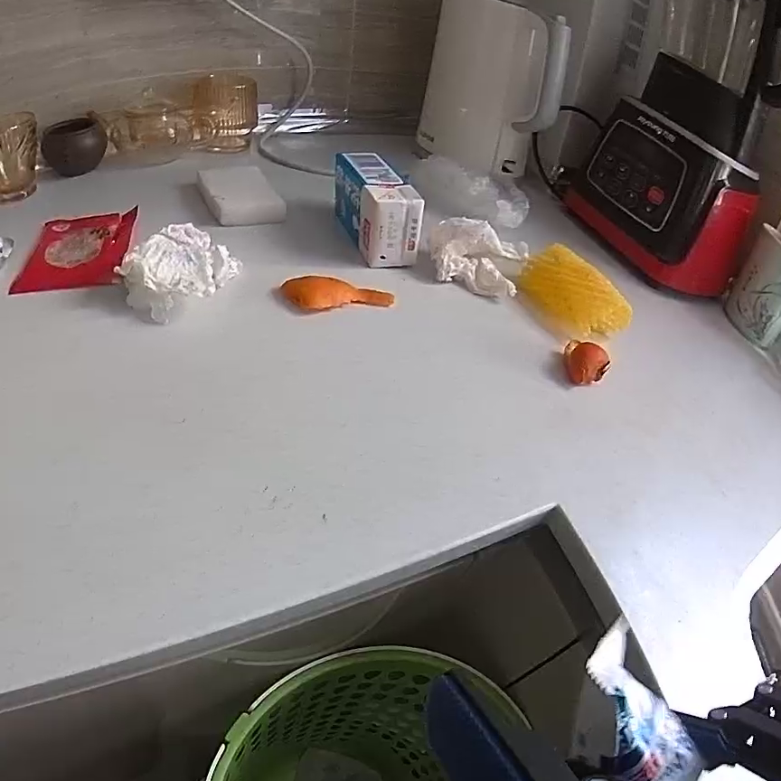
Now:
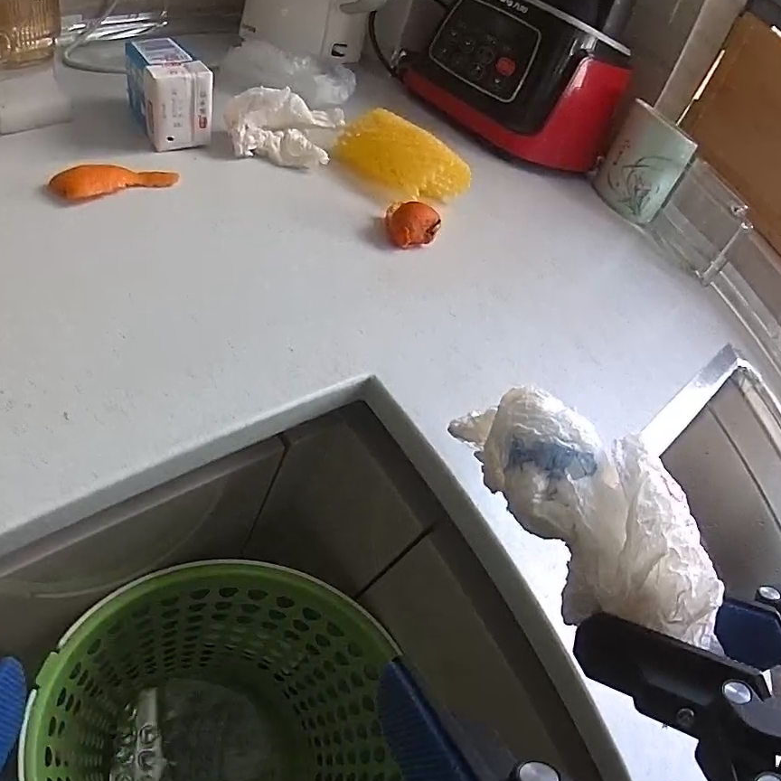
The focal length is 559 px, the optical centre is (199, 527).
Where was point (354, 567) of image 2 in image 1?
[508, 661]
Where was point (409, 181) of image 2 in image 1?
[582, 318]
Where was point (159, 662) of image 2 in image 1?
[309, 732]
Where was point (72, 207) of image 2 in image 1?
[305, 316]
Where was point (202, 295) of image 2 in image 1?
[426, 420]
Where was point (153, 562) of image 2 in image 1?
[340, 643]
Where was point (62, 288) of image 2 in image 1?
[309, 398]
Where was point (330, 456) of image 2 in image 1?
[505, 565]
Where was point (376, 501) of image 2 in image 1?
[540, 608]
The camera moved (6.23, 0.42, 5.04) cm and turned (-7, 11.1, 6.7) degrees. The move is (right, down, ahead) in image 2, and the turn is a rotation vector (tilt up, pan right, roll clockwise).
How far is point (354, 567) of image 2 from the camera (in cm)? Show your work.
In image 1: (508, 661)
Lens distortion: too large to triangulate
Depth by eye ≈ 37.4 cm
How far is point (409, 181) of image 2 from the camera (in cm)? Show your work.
In image 1: (582, 318)
Lens distortion: too large to triangulate
Depth by eye ≈ 31.5 cm
